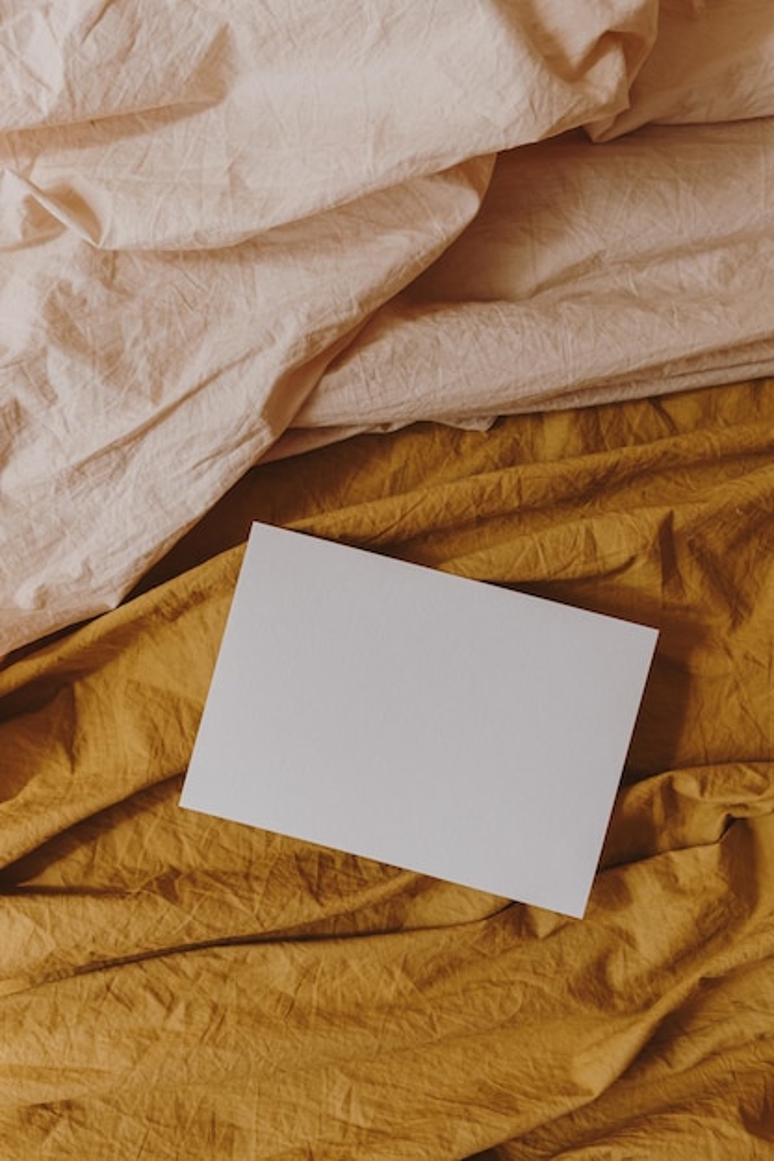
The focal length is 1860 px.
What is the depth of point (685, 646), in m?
0.949
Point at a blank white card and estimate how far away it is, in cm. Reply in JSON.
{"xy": [418, 718], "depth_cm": 92.7}
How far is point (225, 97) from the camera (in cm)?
86.9
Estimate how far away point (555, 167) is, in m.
0.930
